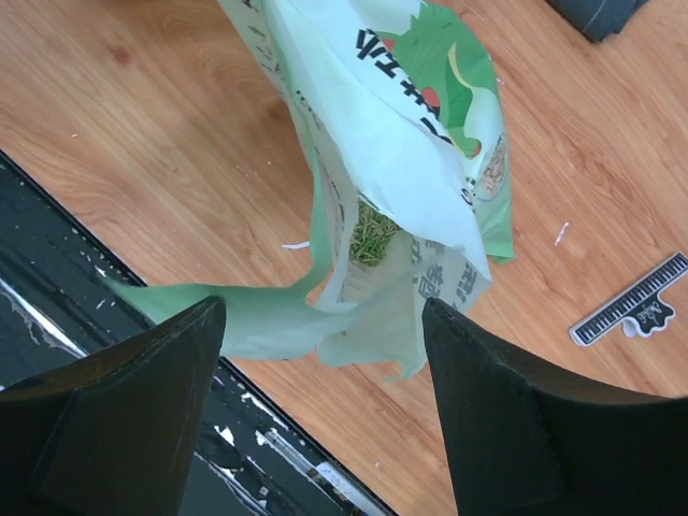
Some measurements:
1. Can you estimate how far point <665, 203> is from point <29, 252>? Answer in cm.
roughly 58.1 cm
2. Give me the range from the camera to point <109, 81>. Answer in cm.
roughly 32.8 cm
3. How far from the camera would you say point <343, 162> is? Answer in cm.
roughly 15.0 cm
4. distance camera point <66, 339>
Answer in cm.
roughly 31.6 cm
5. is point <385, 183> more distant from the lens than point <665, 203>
no
